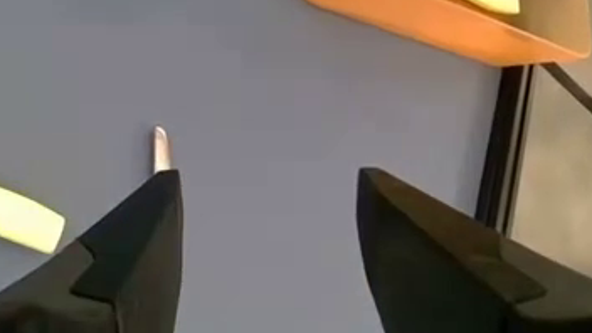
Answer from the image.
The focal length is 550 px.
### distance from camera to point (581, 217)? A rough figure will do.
Depth: 232 centimeters.

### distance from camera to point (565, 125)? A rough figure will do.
Depth: 235 centimeters.

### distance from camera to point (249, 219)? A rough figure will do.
Depth: 32 centimeters.

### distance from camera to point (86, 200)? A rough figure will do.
Depth: 26 centimeters.

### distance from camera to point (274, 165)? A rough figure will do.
Depth: 34 centimeters.

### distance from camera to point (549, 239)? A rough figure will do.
Depth: 216 centimeters.

